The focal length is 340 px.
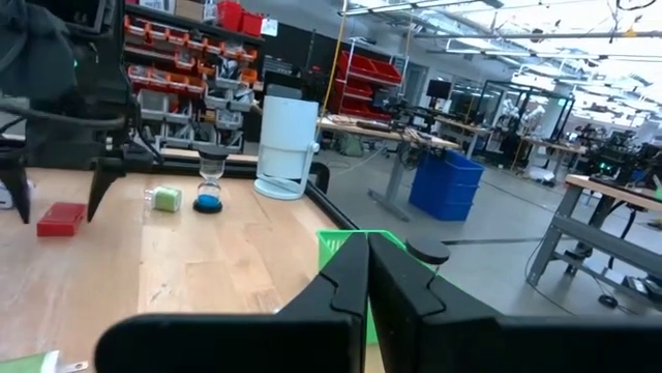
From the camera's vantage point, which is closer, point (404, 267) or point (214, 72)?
point (404, 267)

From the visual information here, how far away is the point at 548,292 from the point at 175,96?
8.955 ft

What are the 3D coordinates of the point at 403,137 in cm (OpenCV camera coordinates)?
(55.7, -40.1, 265.3)

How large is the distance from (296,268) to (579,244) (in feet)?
8.91

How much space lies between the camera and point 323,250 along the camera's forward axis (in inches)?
15.93

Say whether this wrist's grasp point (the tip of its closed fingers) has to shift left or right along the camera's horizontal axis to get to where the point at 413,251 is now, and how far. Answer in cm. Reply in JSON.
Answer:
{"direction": "right", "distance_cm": 7.1}

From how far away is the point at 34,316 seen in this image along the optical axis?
0.936ft

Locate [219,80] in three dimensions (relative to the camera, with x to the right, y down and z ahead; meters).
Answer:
(-0.701, -0.663, 2.054)

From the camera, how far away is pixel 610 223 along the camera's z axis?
2.53 meters

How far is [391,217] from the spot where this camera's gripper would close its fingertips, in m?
2.83

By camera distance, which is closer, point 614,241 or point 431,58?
point 614,241

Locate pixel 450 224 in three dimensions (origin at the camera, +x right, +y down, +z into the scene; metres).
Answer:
(1.055, 0.327, 3.018)

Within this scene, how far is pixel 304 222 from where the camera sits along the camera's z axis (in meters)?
0.58

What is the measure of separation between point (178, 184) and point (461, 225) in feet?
9.37

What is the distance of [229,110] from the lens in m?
2.12

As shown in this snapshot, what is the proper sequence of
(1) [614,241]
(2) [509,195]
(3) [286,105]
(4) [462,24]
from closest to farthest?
(3) [286,105]
(1) [614,241]
(2) [509,195]
(4) [462,24]

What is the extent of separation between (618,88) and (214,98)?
17.724 feet

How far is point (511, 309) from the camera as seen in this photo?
6.330ft

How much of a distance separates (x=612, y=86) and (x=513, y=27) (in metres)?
1.62

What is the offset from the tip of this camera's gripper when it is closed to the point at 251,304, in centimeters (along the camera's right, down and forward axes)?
(-9.9, 10.6, 25.0)

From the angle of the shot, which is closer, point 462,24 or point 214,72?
point 214,72

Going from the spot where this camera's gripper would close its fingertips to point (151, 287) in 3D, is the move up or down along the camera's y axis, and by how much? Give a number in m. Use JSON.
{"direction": "down", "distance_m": 0.086}

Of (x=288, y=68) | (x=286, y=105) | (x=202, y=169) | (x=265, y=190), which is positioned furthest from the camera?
(x=288, y=68)

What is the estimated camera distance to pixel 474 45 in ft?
15.72

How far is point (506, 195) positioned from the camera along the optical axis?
432.9 centimetres

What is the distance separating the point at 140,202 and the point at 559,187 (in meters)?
6.00

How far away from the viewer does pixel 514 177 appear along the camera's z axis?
5.27 metres
